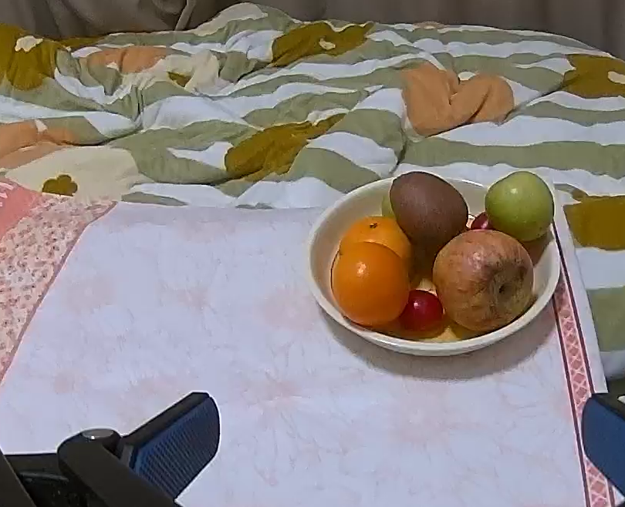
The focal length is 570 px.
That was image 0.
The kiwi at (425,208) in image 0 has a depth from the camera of 42.3 cm.
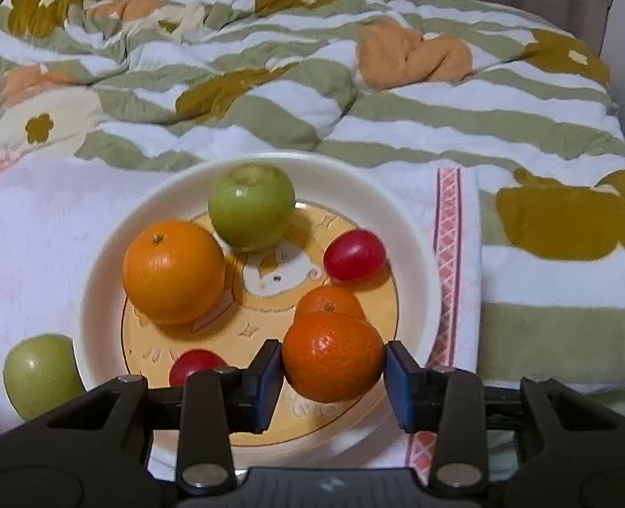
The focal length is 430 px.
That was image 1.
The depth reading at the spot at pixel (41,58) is 84.2 cm.
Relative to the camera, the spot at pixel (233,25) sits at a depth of 90.8 cm.
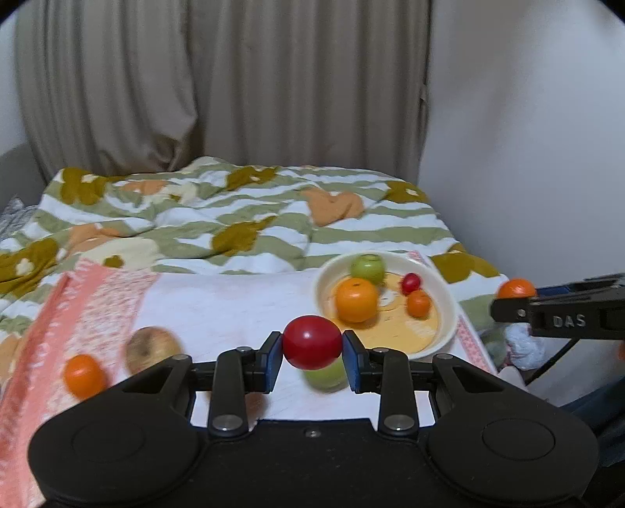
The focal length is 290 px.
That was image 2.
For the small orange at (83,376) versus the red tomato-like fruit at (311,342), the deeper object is the small orange.
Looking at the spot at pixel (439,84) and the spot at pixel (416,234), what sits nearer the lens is the spot at pixel (416,234).
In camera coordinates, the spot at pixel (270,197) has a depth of 103.9 cm.
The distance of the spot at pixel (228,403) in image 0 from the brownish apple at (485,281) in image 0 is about 19.8 cm.
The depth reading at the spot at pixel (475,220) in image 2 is 97.0 cm.
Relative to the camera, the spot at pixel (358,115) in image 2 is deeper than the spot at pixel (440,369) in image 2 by 121.2 cm.
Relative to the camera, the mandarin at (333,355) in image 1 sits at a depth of 12.9 cm.
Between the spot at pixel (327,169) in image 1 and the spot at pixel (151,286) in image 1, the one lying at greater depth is the spot at pixel (327,169) in image 1.
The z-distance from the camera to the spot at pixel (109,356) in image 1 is 21.7 cm.
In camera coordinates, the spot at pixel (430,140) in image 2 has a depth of 120.9 cm.
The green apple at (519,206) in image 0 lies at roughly 41.9 cm from the camera.
